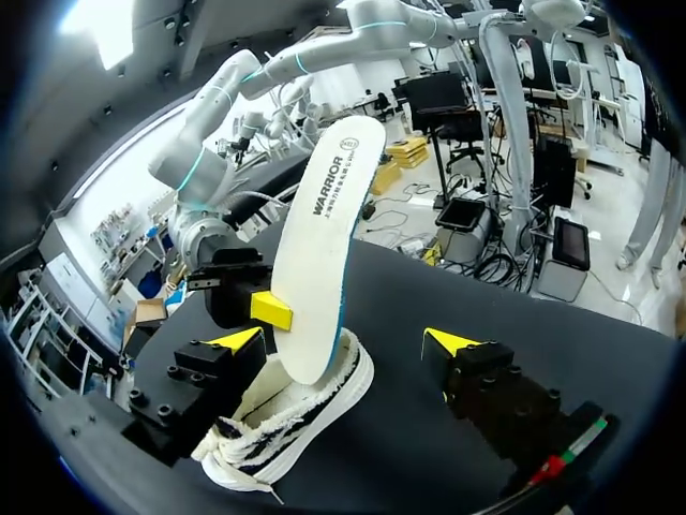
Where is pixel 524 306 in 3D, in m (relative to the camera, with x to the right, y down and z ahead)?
(0.214, 0.064, 0.203)

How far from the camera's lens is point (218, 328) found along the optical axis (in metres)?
0.385

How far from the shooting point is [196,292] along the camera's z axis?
0.542 metres

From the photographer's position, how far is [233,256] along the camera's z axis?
251 millimetres

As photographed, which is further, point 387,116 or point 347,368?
point 387,116

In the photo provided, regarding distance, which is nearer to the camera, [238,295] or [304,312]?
[304,312]

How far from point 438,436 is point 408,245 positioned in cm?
141.1

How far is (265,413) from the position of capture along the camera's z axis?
20.9 centimetres

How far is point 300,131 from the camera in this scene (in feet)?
5.616

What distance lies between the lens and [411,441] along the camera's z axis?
15.3 centimetres

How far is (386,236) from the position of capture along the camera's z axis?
5.587 feet

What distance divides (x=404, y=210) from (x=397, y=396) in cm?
181.5

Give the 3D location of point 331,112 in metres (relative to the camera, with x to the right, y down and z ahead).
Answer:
(-0.314, -3.268, 4.559)

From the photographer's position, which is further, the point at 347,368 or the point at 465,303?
the point at 465,303

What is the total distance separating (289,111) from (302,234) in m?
1.339

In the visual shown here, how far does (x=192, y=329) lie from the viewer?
41.4 cm

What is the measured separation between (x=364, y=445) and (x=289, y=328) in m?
0.145
